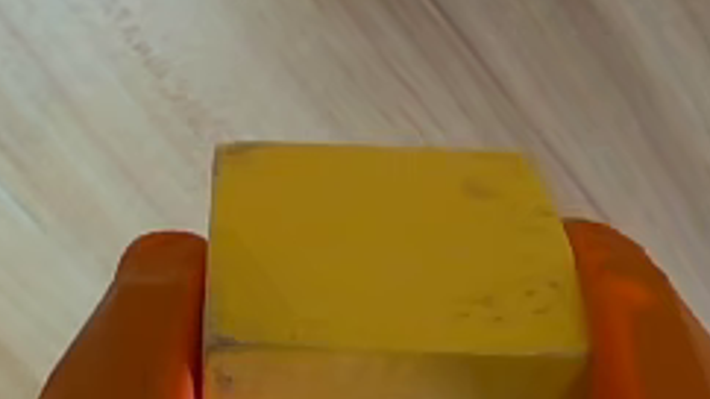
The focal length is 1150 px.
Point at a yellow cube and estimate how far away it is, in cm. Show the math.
Pixel: (397, 338)
Edge pixels: (205, 345), (584, 352)
Apparent size = √((584 − 205)² + (352 − 345)²) = 379 px
True size ≈ 4.1 cm
Distance from the camera = focal length × true size / apparent size = 1150 × 4.1 / 379 = 12.4 cm
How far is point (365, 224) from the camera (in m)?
0.14
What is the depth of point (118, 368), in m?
0.12
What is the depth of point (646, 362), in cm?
11.7
